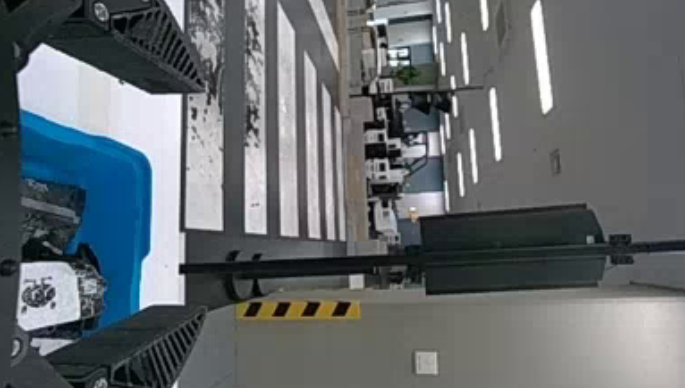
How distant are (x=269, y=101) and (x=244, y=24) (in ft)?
2.13

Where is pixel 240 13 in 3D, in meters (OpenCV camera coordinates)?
(-0.749, -1.328, 2.852)

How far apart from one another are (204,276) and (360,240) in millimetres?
5175

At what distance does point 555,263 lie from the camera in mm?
1569

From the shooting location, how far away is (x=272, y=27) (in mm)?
3577

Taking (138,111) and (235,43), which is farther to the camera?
(235,43)

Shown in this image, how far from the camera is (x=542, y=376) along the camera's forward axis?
2.08 m

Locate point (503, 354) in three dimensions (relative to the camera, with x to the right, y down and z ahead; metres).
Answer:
(0.892, 0.893, 2.126)

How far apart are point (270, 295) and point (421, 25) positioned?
6.68 meters

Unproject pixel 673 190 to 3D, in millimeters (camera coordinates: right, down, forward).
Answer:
(2014, -22, 2328)

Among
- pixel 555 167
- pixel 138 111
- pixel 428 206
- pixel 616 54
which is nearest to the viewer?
pixel 138 111

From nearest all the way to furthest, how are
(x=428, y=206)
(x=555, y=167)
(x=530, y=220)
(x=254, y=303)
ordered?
(x=530, y=220) < (x=254, y=303) < (x=555, y=167) < (x=428, y=206)

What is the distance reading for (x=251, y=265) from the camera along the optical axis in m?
1.66

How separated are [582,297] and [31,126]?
254.7 cm

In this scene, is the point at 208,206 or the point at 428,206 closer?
the point at 208,206

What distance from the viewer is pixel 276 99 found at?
3.56 meters

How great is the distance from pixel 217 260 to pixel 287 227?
136.5cm

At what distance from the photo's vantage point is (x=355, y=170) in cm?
733.6

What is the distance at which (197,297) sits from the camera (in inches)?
80.38

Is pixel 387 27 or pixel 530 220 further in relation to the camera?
pixel 387 27

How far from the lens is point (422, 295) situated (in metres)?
2.46

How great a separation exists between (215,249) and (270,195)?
1.04m

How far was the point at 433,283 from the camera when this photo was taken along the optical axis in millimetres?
1643
